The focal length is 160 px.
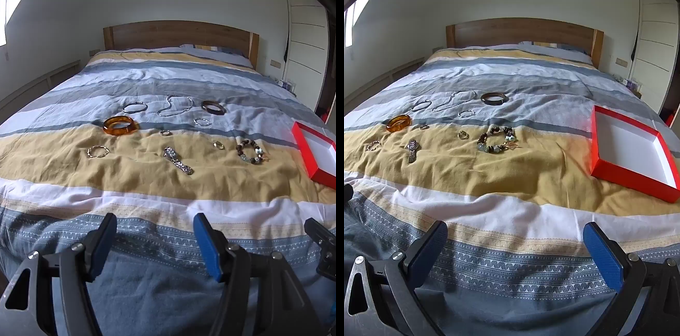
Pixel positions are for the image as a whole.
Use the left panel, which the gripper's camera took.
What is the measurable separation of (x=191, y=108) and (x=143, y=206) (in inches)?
13.16

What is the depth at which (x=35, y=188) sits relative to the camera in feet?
0.682

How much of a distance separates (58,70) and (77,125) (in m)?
1.735

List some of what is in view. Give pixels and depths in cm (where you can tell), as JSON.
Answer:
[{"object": "dark brown bangle", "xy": [213, 107]}, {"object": "shallow red box", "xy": [312, 144]}, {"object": "silver chain necklace", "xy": [175, 106]}, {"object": "thin gold bracelet", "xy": [97, 151]}, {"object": "amber bangle", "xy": [120, 126]}, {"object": "silver watch", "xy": [177, 160], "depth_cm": 27.4}]

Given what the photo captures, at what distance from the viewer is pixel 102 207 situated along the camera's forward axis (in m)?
0.188

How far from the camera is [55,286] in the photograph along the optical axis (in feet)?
0.327

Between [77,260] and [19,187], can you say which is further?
[19,187]

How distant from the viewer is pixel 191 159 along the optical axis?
282 mm

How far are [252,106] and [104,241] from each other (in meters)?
0.579

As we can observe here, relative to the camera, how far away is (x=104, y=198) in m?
0.208

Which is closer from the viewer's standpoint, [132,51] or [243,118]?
[243,118]

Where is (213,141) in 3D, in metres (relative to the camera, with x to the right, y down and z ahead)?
(0.097, -0.057, 0.322)

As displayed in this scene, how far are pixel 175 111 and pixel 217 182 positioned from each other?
0.249 m

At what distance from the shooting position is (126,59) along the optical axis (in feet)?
3.881

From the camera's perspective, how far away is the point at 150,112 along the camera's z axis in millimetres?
397

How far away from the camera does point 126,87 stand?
0.560 meters

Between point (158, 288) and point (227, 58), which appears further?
point (227, 58)

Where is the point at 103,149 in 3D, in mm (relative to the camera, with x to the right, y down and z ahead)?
(-122, -36, 285)
